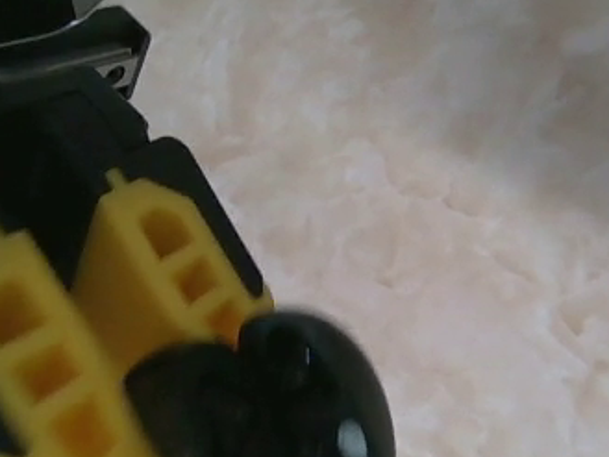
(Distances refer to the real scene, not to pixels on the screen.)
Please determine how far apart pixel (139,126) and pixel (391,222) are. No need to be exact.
Looks like 19 cm.
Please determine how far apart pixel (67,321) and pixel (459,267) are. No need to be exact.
Looks like 20 cm.
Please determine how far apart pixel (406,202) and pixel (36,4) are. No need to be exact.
Looks like 23 cm.
